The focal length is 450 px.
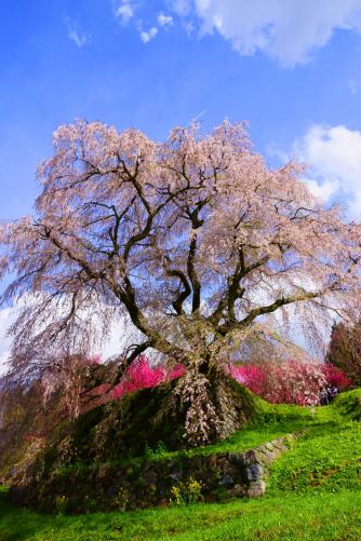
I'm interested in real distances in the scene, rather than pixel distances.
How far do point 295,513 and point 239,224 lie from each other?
8.76 m

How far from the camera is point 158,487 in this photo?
39.5 feet

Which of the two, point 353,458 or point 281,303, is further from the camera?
point 281,303

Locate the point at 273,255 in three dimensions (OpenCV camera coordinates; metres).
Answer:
(2.98, -0.49, 14.44)

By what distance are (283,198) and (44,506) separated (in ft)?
41.7

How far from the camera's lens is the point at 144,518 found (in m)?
10.6

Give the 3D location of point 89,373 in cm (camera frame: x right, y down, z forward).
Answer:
(-291, 327, 1447)

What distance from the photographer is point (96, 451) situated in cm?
1449

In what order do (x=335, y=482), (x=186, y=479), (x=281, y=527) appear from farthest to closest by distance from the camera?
1. (x=186, y=479)
2. (x=335, y=482)
3. (x=281, y=527)

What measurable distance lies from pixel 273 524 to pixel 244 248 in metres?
8.90

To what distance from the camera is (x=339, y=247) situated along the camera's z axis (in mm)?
15038

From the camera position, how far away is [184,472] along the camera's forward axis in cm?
1209

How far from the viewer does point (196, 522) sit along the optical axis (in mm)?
9415

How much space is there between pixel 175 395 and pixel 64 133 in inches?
367

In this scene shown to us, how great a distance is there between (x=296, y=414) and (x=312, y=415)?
550 mm

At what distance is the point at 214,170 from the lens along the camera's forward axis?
629 inches

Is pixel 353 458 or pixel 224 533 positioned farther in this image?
pixel 353 458

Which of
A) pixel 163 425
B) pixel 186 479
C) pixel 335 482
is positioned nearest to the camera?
pixel 335 482

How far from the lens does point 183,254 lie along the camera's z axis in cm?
1650

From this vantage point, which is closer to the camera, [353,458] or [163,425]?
[353,458]

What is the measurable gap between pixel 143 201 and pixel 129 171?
116cm

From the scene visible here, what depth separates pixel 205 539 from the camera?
7.30m

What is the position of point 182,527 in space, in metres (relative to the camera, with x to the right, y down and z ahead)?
(0.03, 5.33, 9.40)
